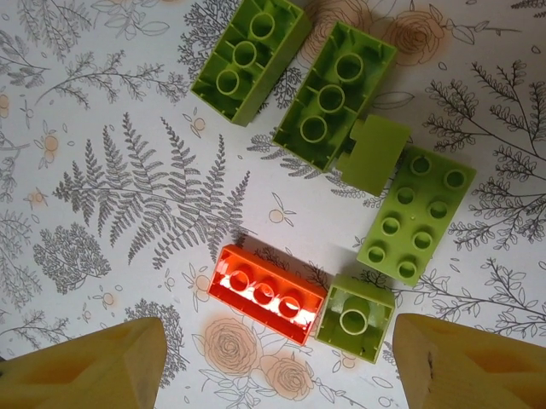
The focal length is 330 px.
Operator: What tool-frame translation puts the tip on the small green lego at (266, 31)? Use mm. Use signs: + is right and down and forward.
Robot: (-5, -80, 119)
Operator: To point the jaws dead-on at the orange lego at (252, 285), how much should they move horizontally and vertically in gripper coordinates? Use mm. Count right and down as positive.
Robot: (-14, 53)
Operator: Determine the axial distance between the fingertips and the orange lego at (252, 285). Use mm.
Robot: 86
